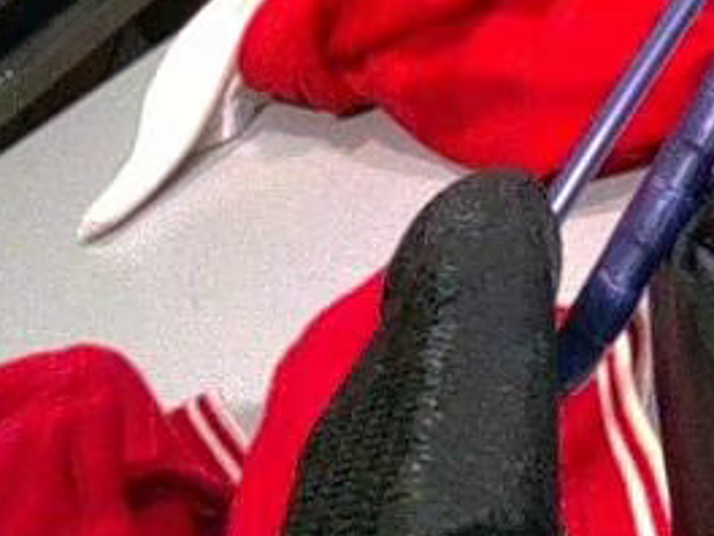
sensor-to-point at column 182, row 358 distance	382 mm
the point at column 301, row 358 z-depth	253 mm
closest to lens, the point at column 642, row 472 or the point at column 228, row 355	the point at column 642, row 472
